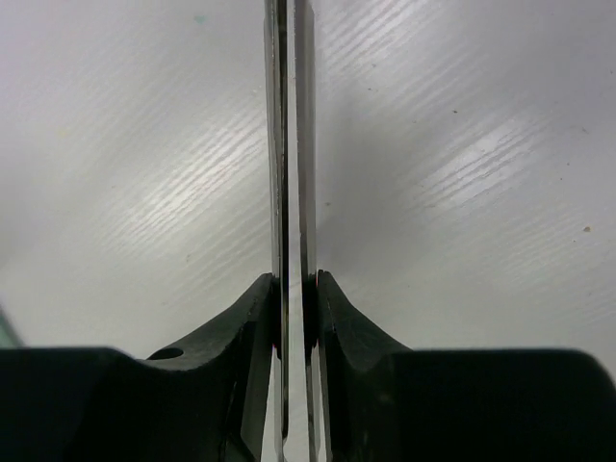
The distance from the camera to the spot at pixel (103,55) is 15.3 centimetres.
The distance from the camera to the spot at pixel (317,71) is 14.8 centimetres.
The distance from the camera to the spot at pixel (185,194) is 16.9 centimetres.
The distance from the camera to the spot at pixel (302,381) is 19.3 centimetres.
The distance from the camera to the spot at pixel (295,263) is 17.4 centimetres.
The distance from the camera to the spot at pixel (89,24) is 15.0 centimetres.
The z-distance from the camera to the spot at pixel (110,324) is 19.4 centimetres.
